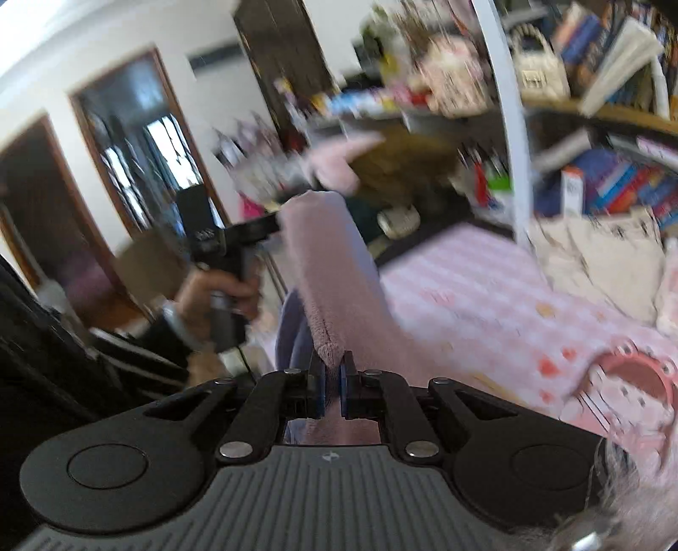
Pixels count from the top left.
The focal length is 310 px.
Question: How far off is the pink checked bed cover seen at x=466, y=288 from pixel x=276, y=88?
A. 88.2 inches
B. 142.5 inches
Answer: A

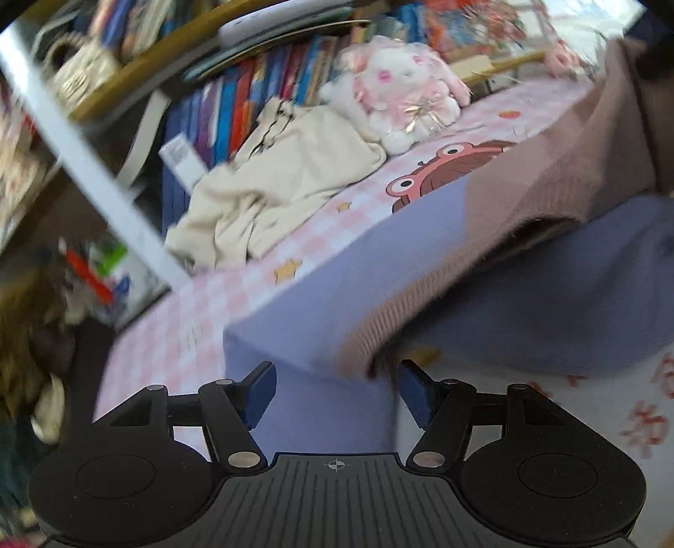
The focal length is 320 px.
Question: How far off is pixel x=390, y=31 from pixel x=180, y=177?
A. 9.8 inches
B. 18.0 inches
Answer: B

